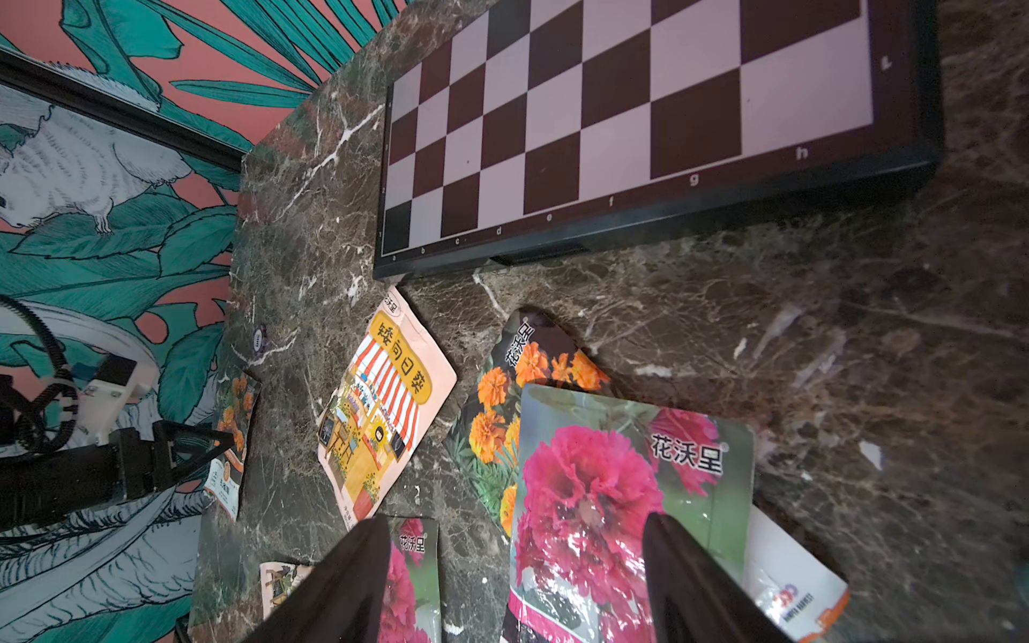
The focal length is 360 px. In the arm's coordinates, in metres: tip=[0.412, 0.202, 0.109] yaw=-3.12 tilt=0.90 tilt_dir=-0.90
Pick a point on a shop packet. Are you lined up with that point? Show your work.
Shop packet: at (619, 461)
Going straight down, the gripper lands at: (625, 487)
Offset right in the image ≈ -0.002 m
Offset up in the image ≈ 0.011 m
Image right, in the arm's axes = (cos(yaw), sin(yaw)) = (cos(-3.12), sin(-3.12)) = (-1.000, -0.022)
Image up, in the arm's axes = (-sin(yaw), cos(yaw)) = (0.022, -1.000)
Move = offset right × image right + offset up × image up = -0.002 × (-1.000, -0.022) + 0.011 × (0.022, -1.000) = (0.002, -0.011) m
New position = tip + move = (0.412, 0.202) + (0.002, -0.011) = (0.414, 0.191) m
Length of the move = √(0.002² + (-0.011)²) = 0.011 m
Lined up (within 0.02 m)? 0.011 < 0.02, so yes
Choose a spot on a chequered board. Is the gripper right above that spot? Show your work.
Chequered board: at (573, 101)
Going straight down, the gripper lands at: (625, 487)
Offset right in the image ≈ -0.003 m
Offset up in the image ≈ 0.166 m
Image right, in the arm's axes = (cos(yaw), sin(yaw)) = (cos(-3.12), sin(-3.12)) = (-1.000, -0.022)
Image up, in the arm's axes = (-sin(yaw), cos(yaw)) = (0.022, -1.000)
Move = offset right × image right + offset up × image up = -0.003 × (-1.000, -0.022) + 0.166 × (0.022, -1.000) = (0.007, -0.166) m
New position = tip + move = (0.412, 0.202) + (0.007, -0.166) = (0.419, 0.036) m
Length of the move = √(0.007² + (-0.166)²) = 0.166 m
Lined up (within 0.02 m)? 0.166 ≥ 0.02, so no
